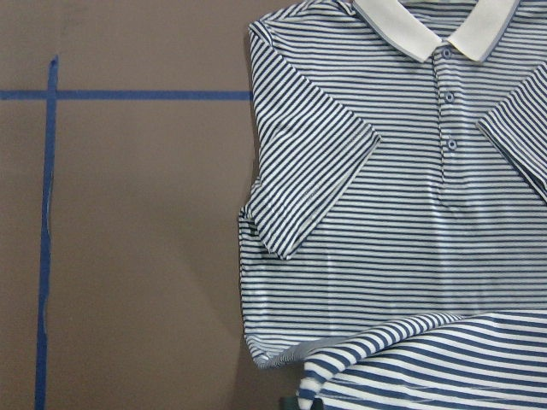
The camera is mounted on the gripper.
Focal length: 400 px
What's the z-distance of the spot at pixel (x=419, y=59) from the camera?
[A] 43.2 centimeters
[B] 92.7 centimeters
A

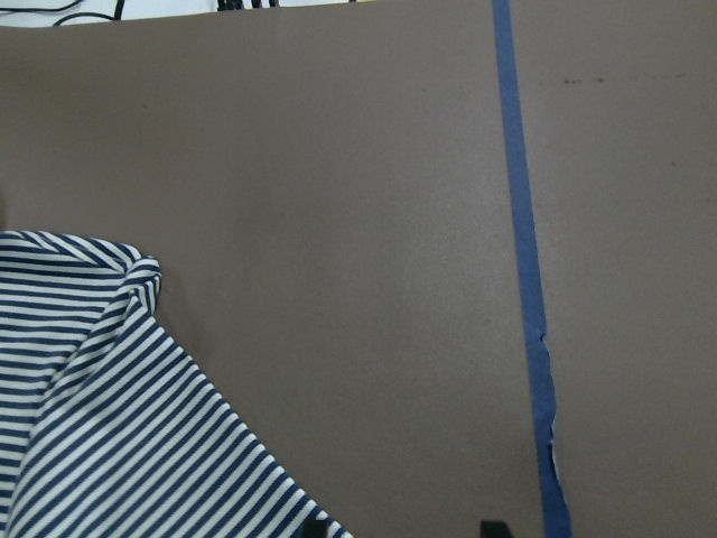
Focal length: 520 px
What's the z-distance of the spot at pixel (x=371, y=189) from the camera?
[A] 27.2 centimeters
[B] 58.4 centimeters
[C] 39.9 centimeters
A

